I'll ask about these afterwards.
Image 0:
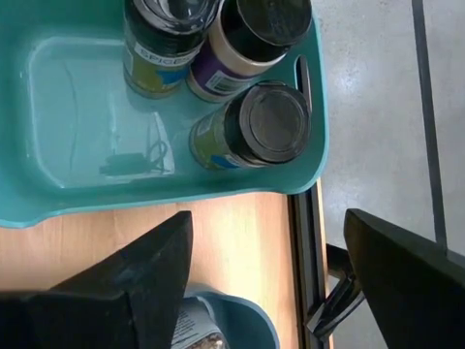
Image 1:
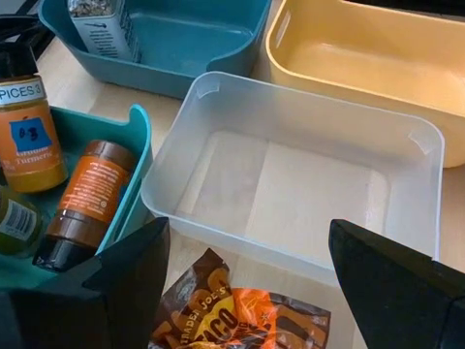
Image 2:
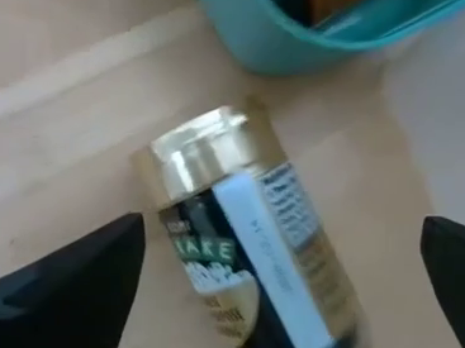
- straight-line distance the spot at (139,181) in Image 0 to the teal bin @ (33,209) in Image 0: 0.082 meters.
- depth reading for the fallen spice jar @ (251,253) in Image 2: 0.144 meters.
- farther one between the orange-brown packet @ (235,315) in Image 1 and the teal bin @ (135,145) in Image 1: The teal bin.
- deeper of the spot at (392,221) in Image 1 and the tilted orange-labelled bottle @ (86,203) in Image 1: The spot at (392,221) in Image 1.
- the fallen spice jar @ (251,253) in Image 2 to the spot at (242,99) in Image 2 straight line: 0.094 meters.
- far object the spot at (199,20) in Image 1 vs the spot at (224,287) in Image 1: The spot at (199,20) in Image 1.
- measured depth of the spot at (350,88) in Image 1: 0.230 meters.
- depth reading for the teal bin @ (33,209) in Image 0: 0.172 meters.
